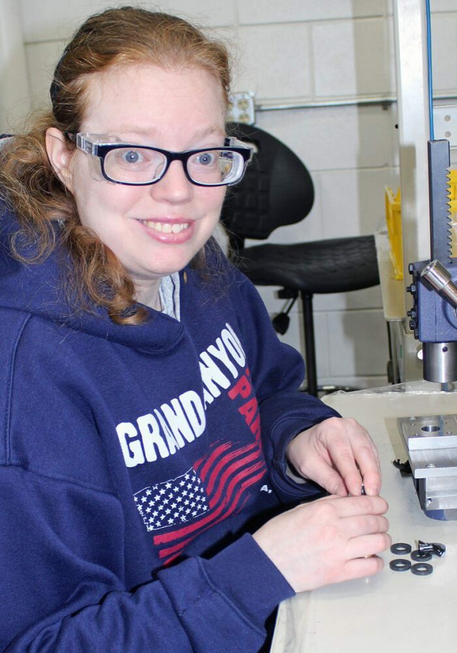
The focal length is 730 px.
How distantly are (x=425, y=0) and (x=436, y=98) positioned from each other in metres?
1.69

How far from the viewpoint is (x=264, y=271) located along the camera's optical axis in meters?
2.38

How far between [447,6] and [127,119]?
7.58 ft

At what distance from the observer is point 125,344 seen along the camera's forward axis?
0.85m

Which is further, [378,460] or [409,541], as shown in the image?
[378,460]

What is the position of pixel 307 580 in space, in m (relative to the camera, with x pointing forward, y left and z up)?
(0.71, -0.08, -0.25)

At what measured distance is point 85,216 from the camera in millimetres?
886

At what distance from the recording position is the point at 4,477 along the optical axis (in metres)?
0.67

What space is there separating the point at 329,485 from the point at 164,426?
0.74ft

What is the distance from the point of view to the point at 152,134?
83 cm

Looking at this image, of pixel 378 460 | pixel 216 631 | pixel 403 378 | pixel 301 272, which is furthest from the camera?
pixel 301 272

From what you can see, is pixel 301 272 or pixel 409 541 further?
pixel 301 272

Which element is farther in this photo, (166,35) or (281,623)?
(166,35)

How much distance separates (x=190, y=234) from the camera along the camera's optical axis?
92 centimetres

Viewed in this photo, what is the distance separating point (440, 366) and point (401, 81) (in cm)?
67

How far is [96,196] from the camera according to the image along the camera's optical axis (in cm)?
86

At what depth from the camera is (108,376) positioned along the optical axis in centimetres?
82

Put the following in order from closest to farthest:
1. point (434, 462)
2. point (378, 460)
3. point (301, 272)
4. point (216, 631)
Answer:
point (216, 631) < point (434, 462) < point (378, 460) < point (301, 272)

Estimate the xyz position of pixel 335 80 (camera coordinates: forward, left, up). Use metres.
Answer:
(2.84, -0.41, 0.96)

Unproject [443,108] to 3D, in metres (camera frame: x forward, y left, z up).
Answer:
(1.29, -0.38, 0.39)

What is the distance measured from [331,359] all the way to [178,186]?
2.31 meters

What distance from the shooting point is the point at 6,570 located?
681 mm

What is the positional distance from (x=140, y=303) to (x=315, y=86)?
2.19 meters
